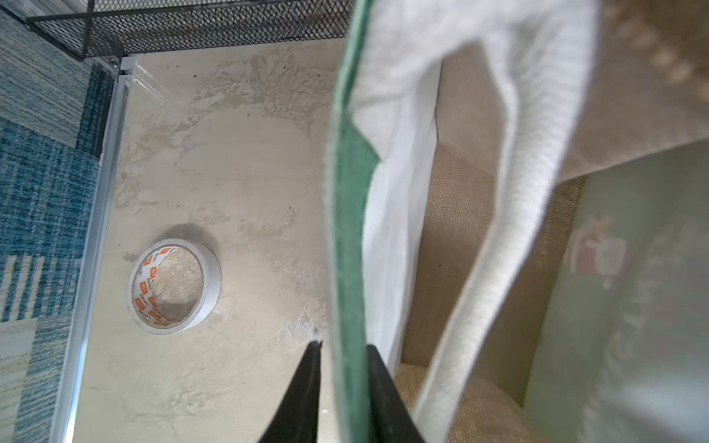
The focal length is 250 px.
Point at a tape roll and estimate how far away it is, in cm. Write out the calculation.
Pixel: (149, 317)
Edge pixels: (130, 276), (217, 299)
Apparent size = sqrt((217 - 130)**2 + (299 - 276)**2) = 90 px
Real size ~ 9.6 cm
Distance from the camera = focal length * real size / apparent size = 250 * 9.6 / 90 = 26.7 cm
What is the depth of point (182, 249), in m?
0.290
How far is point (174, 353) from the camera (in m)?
0.270
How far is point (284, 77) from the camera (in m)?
0.322
